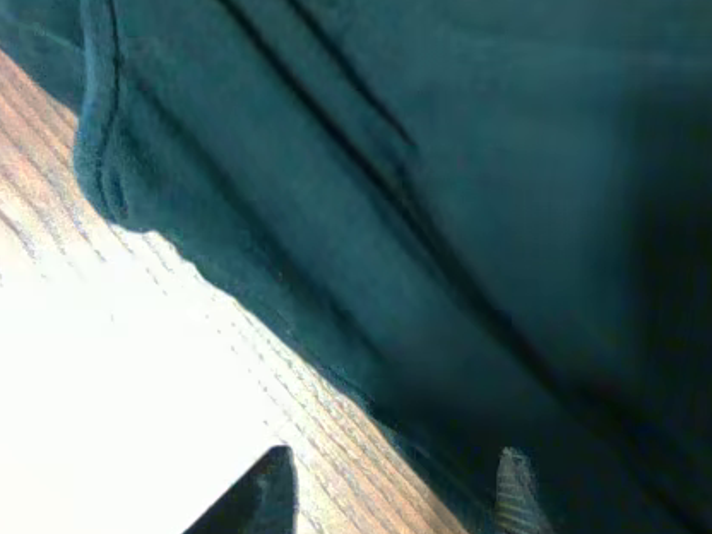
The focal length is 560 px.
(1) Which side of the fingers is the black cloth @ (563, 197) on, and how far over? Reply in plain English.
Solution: The horizontal offset in the image from the tool tip to the black cloth @ (563, 197) is 4.9 cm to the right.
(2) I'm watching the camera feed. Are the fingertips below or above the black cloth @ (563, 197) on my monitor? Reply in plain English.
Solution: The fingertips appear below the black cloth @ (563, 197) in the frame.
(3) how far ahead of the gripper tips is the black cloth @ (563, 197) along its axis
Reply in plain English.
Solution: The approach depth from the fingertips to the black cloth @ (563, 197) is about 9.0 cm.
